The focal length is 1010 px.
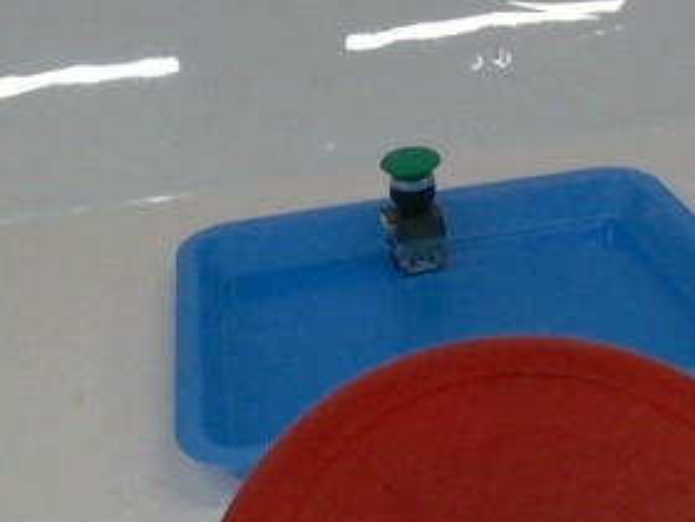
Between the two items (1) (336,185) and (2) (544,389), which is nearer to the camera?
(2) (544,389)

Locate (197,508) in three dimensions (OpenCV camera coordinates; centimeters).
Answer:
(-7.3, 12.0, 48.0)

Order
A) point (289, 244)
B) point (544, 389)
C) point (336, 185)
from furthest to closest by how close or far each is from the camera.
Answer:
point (336, 185) → point (289, 244) → point (544, 389)

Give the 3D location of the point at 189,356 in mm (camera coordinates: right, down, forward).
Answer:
(-85, 52, 541)

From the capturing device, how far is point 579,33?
0.850m

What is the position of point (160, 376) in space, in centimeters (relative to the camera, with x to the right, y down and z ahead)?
(-10.9, 6.7, 58.5)

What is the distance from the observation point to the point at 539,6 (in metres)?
0.846

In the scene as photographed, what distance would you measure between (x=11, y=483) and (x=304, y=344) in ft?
0.588

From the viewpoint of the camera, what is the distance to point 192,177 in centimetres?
83.4

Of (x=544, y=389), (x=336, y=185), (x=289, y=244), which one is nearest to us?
(x=544, y=389)

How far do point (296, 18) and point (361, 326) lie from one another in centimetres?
33.2

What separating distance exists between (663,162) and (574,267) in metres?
0.190

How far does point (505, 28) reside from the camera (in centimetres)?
84.4

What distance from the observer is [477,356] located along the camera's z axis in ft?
0.251

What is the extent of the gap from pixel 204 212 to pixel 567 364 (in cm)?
73.0

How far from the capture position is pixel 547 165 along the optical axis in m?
0.798

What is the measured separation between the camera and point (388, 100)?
84.1 cm

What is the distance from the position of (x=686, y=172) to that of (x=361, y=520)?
2.407 ft

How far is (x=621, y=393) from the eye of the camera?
0.240 feet

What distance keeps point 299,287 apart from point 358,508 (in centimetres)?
58.0

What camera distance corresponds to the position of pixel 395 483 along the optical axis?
0.075m

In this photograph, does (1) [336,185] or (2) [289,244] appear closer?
(2) [289,244]
